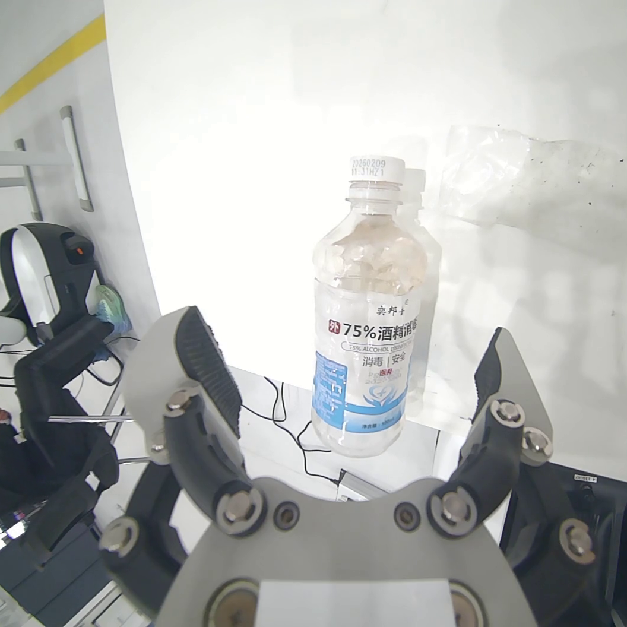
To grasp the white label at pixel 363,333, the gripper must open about 55 mm.
